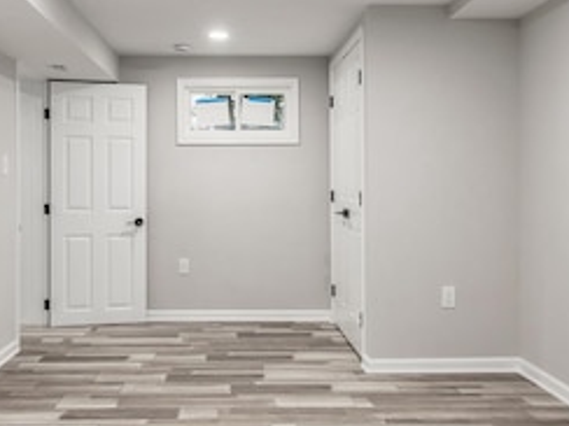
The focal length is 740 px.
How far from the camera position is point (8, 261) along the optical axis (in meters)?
4.76

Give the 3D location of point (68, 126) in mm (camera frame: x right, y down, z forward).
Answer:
(-1807, -716, 5969)

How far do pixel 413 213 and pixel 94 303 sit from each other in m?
2.87

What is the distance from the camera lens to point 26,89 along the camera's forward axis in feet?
19.4

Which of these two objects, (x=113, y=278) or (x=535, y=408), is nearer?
(x=535, y=408)

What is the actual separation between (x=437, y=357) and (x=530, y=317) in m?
0.60

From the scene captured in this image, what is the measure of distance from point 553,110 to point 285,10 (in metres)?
1.67

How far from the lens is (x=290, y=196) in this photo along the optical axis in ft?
20.6

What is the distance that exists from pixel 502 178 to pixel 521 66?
2.24 ft

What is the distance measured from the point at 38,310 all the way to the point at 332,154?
2771mm

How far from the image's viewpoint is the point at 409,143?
4.61 meters

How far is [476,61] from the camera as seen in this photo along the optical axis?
4651 millimetres

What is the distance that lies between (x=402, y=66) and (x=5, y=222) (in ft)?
8.96

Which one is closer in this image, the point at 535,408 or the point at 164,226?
the point at 535,408

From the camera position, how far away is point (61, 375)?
14.4ft

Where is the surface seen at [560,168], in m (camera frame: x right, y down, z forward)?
(1.45, -0.23, 4.10)

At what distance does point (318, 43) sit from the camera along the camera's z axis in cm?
568

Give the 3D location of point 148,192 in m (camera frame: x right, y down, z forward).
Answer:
(-1.18, -0.18, 6.17)

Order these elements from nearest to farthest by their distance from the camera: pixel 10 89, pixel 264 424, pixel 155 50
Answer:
pixel 264 424
pixel 10 89
pixel 155 50

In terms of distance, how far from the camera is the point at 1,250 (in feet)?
15.2

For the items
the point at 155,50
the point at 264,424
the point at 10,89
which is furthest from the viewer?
the point at 155,50

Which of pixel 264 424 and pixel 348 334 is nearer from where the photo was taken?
pixel 264 424

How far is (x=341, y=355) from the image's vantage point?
16.7 ft
